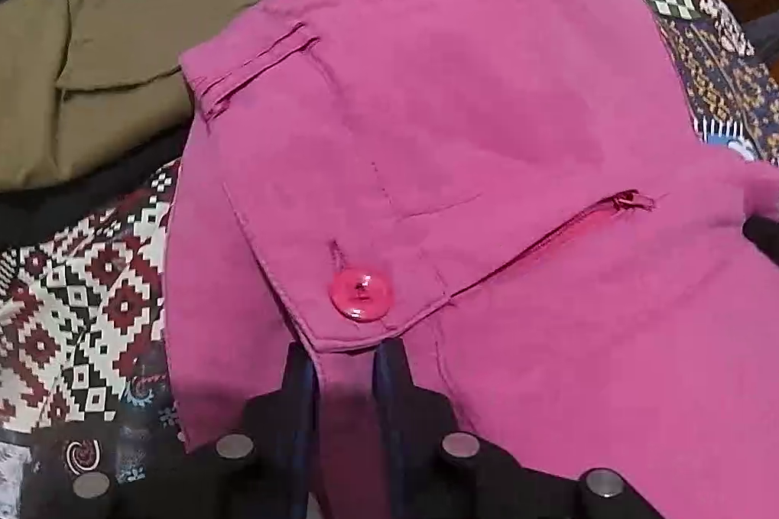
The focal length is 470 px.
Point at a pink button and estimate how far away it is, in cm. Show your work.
Pixel: (359, 291)
Edges: (330, 284), (390, 307)
Apparent size = √((390 - 330)² + (307 - 284)²) = 64 px
Physical size ≈ 1.6 cm
Distance = focal length · physical size / apparent size = 470 · 1.6 / 64 = 11.8 cm
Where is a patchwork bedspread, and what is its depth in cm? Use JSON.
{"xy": [52, 328], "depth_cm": 18.9}
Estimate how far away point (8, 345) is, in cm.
17.7
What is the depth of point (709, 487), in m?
0.092
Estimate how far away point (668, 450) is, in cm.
10.0
